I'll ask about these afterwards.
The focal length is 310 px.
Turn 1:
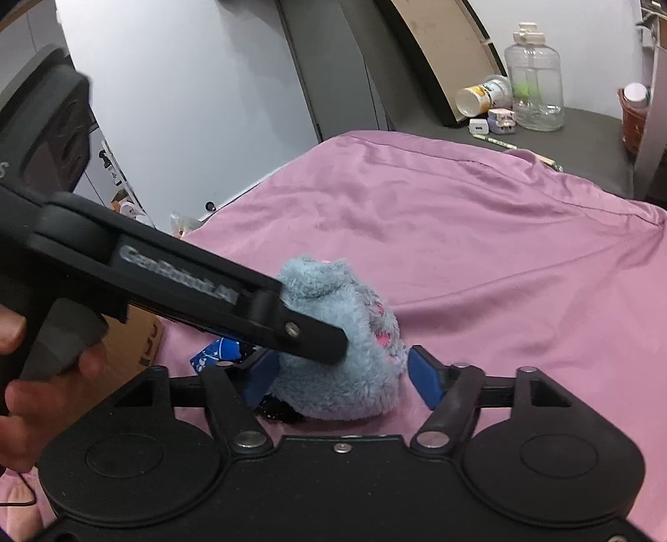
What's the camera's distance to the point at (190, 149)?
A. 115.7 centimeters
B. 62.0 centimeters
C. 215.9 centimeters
A.
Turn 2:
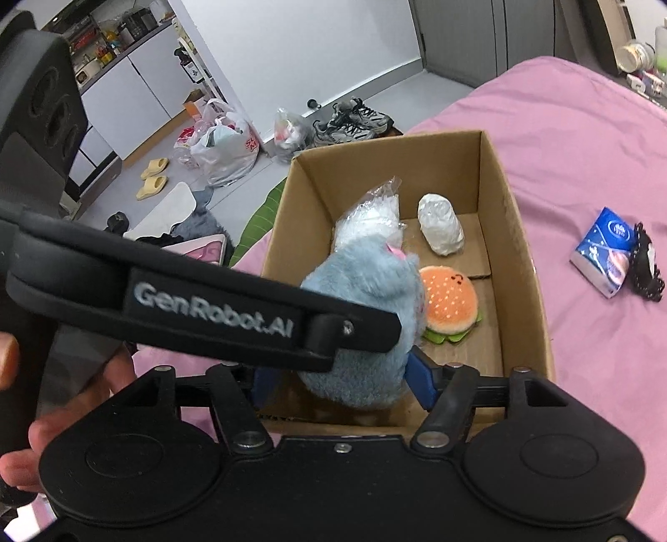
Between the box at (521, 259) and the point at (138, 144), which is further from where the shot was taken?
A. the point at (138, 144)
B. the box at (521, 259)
A.
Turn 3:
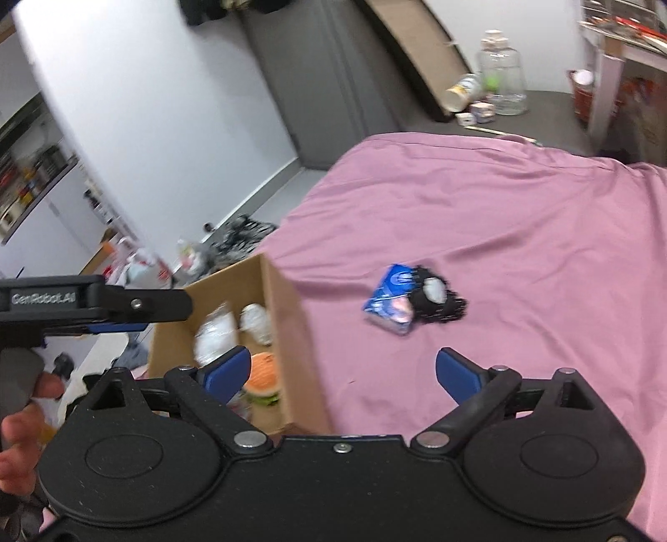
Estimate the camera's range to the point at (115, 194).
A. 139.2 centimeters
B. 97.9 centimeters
B.
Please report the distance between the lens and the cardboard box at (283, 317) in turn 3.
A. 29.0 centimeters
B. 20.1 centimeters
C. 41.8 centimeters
A.
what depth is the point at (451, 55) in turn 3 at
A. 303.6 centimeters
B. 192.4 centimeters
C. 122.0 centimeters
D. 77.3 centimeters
D.
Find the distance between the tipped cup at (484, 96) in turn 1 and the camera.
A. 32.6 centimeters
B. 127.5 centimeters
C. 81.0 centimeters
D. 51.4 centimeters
D.
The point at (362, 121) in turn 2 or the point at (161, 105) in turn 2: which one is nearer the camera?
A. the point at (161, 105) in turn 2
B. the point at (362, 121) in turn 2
B.
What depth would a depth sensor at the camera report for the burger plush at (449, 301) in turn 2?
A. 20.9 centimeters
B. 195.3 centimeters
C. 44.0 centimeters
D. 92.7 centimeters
A.
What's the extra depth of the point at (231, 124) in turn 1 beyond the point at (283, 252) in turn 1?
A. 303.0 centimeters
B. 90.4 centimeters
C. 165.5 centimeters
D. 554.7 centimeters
B.
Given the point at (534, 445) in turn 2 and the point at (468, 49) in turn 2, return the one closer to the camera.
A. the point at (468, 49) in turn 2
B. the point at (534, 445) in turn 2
B.
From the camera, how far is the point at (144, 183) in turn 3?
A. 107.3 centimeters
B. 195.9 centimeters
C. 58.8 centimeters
A.
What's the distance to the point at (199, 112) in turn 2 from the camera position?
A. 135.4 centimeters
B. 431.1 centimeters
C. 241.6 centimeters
A.
